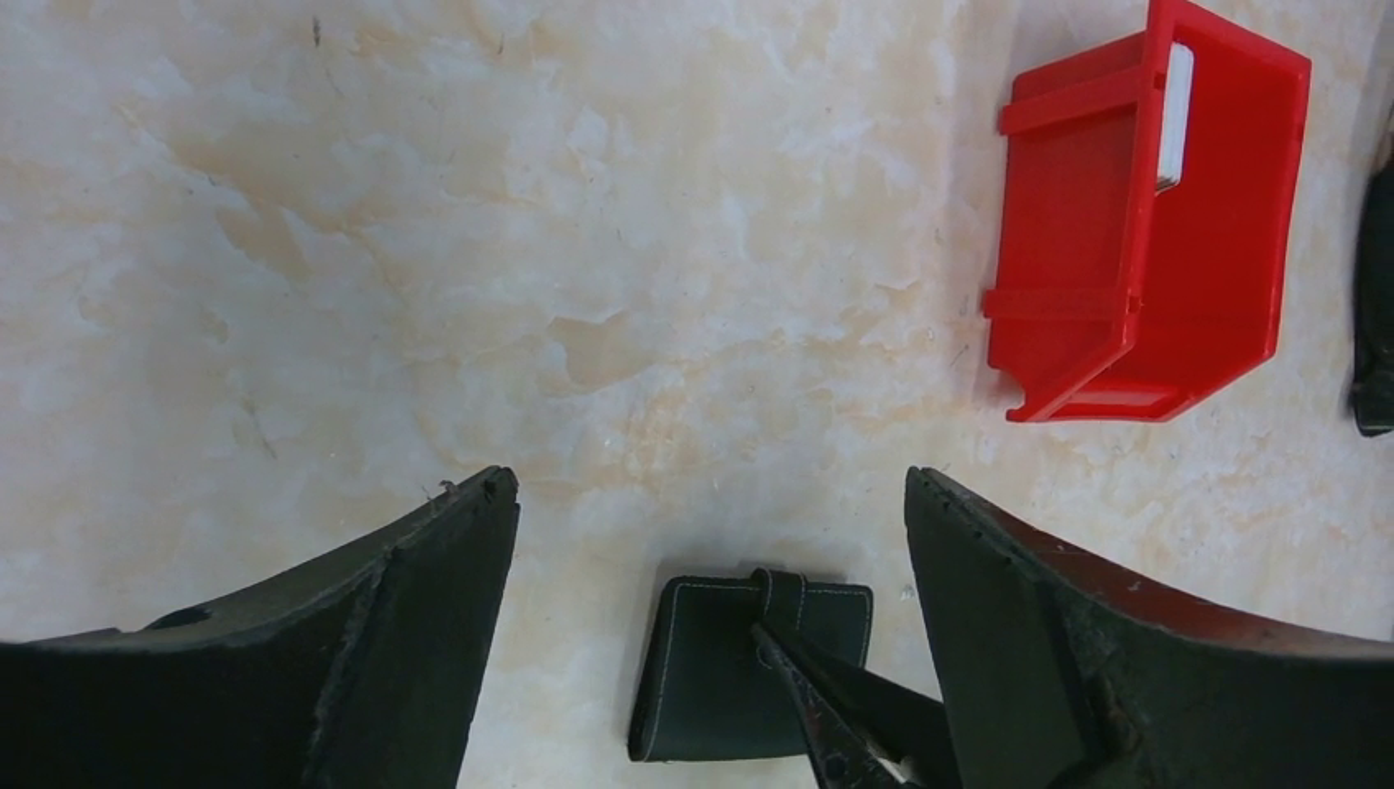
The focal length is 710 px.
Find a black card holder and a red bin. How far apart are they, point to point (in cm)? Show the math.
Black card holder: pixel (714, 707), depth ≈ 28.8 cm
Red bin: pixel (1135, 299), depth ≈ 28.9 cm
Offset across the image ≈ 23.9 cm
Depth offset = 28.9 - 28.8 = 0.1 cm
Total distance = √(offset across the image² + depth offset²) = √(23.9² + 0.1²) = 23.9 cm
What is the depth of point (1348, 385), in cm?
54.4
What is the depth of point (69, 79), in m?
0.193
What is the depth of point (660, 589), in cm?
29.2
